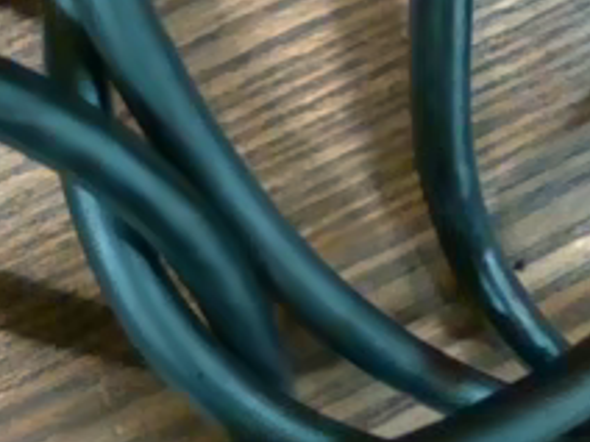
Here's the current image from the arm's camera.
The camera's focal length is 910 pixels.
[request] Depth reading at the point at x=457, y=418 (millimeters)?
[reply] 81 mm
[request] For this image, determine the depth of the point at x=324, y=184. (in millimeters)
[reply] 89 mm
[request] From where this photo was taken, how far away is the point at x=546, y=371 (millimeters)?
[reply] 81 mm
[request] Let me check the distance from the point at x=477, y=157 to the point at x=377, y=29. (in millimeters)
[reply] 17 mm
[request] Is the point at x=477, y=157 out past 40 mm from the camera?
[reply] Yes
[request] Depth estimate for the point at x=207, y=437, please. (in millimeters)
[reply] 95 mm
